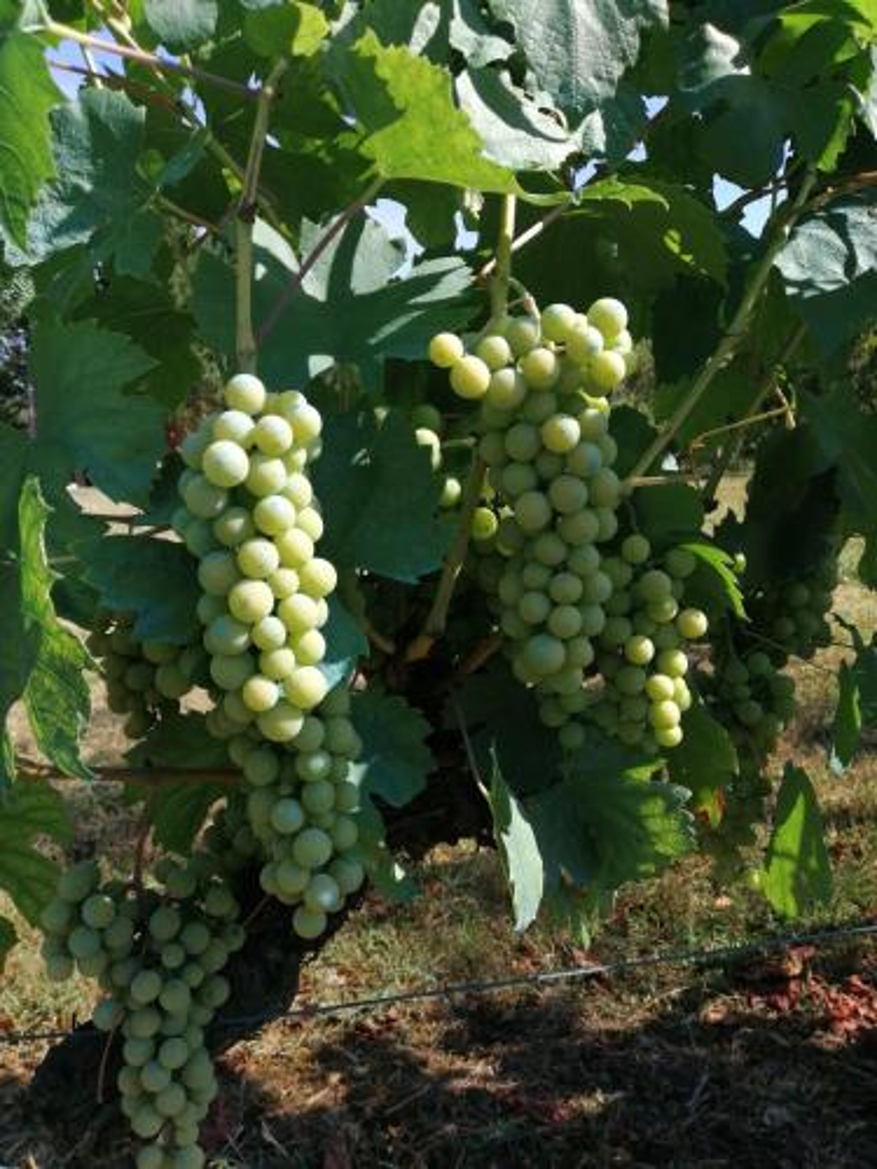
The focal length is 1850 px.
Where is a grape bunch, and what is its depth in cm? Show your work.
Location: (548, 478)
Endpoints: (543, 314), (567, 735)
Span in pixels = √((567 − 543)² + (735 − 314)²) = 422 px
True span ≈ 16.1 cm
Depth = focal length × true span / span in pixels = 1850 × 16.1 / 422 = 70.6 cm
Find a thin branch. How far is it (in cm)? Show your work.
Location: (730, 333)
Endpoints: (634, 478), (815, 176)
Span in pixels = √((815 − 634)² + (478 − 176)²) = 352 px
True span ≈ 15.2 cm
Depth = focal length × true span / span in pixels = 1850 × 15.2 / 352 = 79.9 cm
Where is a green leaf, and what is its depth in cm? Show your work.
Location: (52, 648)
Endpoints: (26, 482), (68, 775)
Span in pixels = √((68 − 26)² + (775 − 482)²) = 296 px
True span ≈ 10.2 cm
Depth = focal length × true span / span in pixels = 1850 × 10.2 / 296 = 63.8 cm
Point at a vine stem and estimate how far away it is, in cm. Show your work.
Location: (249, 218)
Endpoints: (239, 370), (277, 61)
Span in pixels = √((277 − 239)² + (370 − 61)²) = 311 px
True span ≈ 11.3 cm
Depth = focal length × true span / span in pixels = 1850 × 11.3 / 311 = 67.2 cm
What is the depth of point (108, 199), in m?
0.697
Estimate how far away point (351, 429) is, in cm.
73.0
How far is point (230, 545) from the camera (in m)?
0.634
